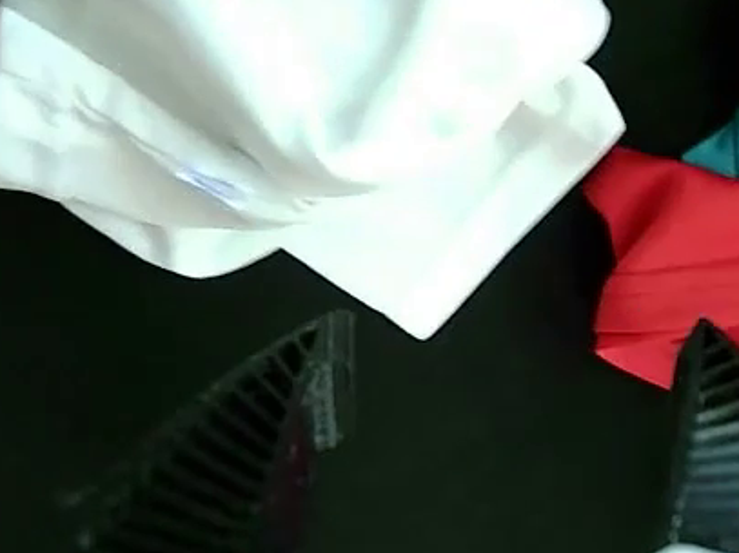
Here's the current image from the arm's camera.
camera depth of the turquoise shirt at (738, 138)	22.9 cm
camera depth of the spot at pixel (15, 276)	25.4 cm
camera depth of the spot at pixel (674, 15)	22.3 cm
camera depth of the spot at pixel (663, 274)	22.1 cm
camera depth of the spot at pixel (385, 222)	23.7 cm
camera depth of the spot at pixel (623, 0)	22.1 cm
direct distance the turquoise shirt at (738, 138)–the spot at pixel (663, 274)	4.7 cm
